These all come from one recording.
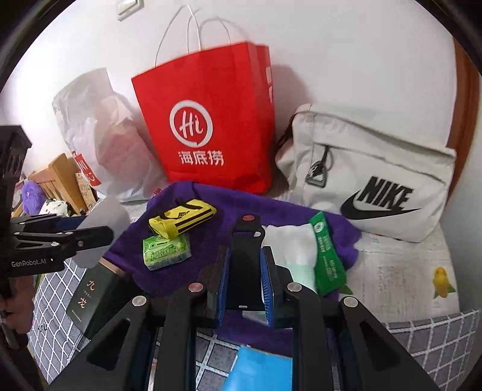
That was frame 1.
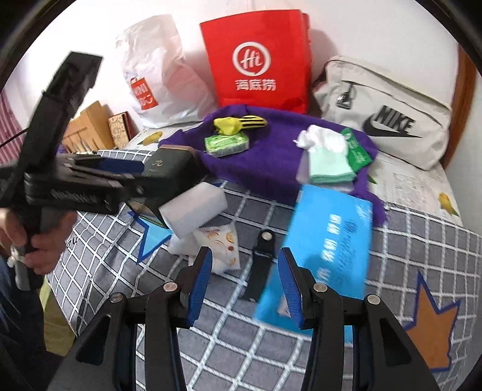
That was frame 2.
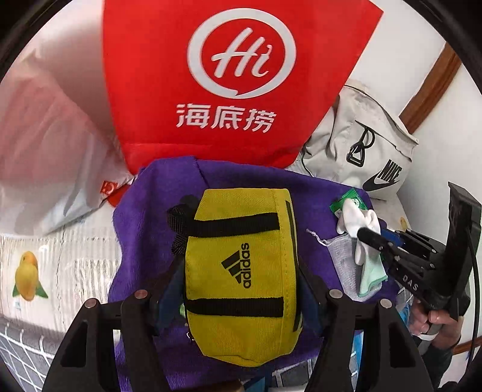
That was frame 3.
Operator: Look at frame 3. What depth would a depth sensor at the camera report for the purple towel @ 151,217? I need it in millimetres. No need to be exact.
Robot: About 160mm.
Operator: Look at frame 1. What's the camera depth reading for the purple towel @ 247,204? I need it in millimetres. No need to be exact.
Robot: Roughly 318mm from the viewpoint.
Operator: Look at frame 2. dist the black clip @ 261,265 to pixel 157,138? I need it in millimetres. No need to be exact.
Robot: Around 426mm, point to point.
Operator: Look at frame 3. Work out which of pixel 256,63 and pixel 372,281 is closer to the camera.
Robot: Pixel 256,63 is nearer the lens.
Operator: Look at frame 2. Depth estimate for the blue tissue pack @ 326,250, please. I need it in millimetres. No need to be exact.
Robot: About 152mm from the camera.
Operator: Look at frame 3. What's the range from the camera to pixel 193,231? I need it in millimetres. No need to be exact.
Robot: The camera is 110mm from pixel 193,231.
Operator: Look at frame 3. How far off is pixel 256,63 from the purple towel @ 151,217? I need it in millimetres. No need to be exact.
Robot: That's roughly 163mm.
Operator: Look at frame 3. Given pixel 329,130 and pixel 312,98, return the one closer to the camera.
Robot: The closer one is pixel 312,98.
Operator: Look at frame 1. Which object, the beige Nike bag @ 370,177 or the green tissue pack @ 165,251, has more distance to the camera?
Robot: The green tissue pack, I'd say.
